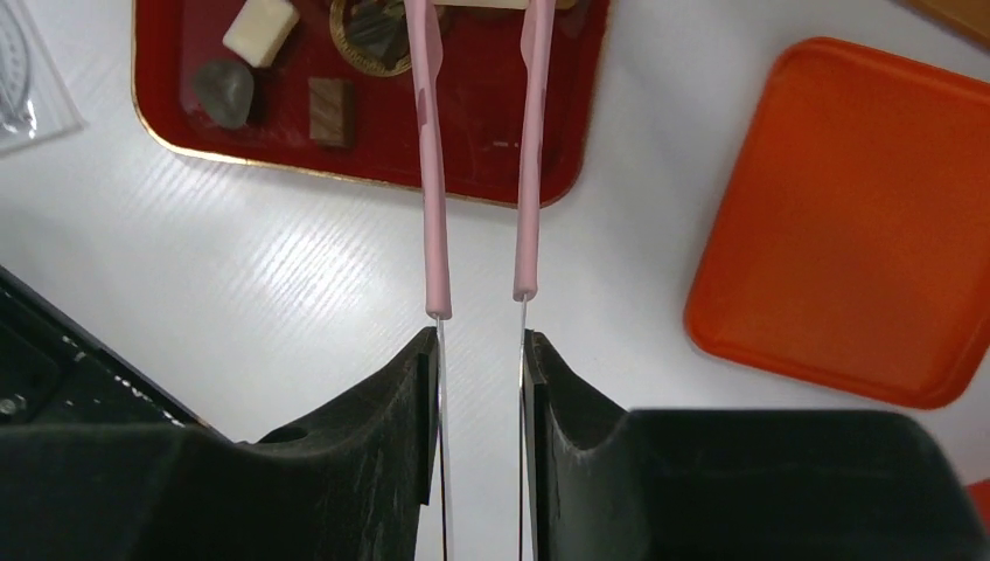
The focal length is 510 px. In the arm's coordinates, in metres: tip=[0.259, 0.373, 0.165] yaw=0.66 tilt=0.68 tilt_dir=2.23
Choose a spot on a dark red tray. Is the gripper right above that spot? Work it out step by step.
Dark red tray: pixel (180, 26)
Going straight down, the gripper lands at: (494, 260)
Error right in the picture: about -0.167 m
Error up in the picture: about 0.129 m
Picture right, in the arm's axes = (cos(yaw), sin(yaw)) = (cos(0.66), sin(0.66)) = (0.790, 0.613)
Picture up, in the arm's axes = (-sin(yaw), cos(yaw)) = (-0.613, 0.790)
Move = error right * picture right + error up * picture up = -0.167 * (0.790, 0.613) + 0.129 * (-0.613, 0.790) = (-0.211, 0.000) m
Goal = tip + move = (0.259, 0.373) + (-0.211, 0.000) = (0.048, 0.373) m
Length of the move = sqrt((-0.211)^2 + 0.000^2) = 0.211 m
Lined up (within 0.02 m)? 0.211 >= 0.02, so no
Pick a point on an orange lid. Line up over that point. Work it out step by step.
Orange lid: pixel (839, 298)
Going straight down, the gripper lands at: (494, 260)
Error right in the picture: about 0.213 m
Error up in the picture: about -0.024 m
Picture right, in the arm's axes = (cos(yaw), sin(yaw)) = (cos(0.66), sin(0.66)) = (0.790, 0.613)
Picture up, in the arm's axes = (-sin(yaw), cos(yaw)) = (-0.613, 0.790)
Move = error right * picture right + error up * picture up = 0.213 * (0.790, 0.613) + (-0.024) * (-0.613, 0.790) = (0.183, 0.112) m
Goal = tip + move = (0.259, 0.373) + (0.183, 0.112) = (0.442, 0.485) m
Length of the move = sqrt(0.183^2 + 0.112^2) = 0.215 m
Lined up already (within 0.02 m)? 0.215 >= 0.02, so no
